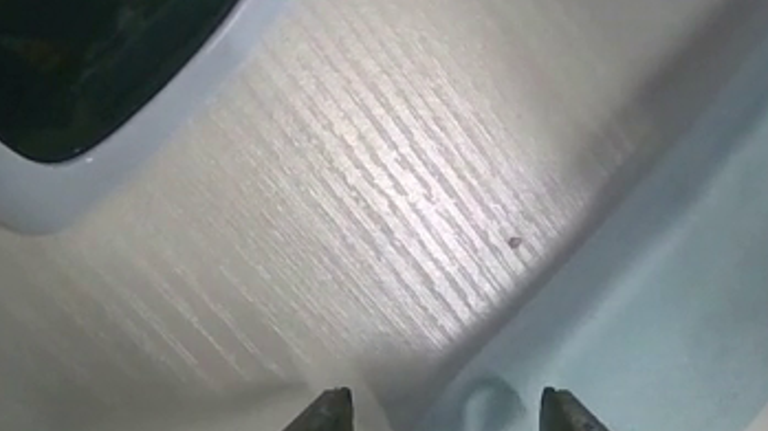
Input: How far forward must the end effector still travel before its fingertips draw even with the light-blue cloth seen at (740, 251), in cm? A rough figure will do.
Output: I'd say 5 cm.
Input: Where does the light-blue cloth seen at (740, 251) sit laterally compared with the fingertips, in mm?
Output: 65 mm right or so.
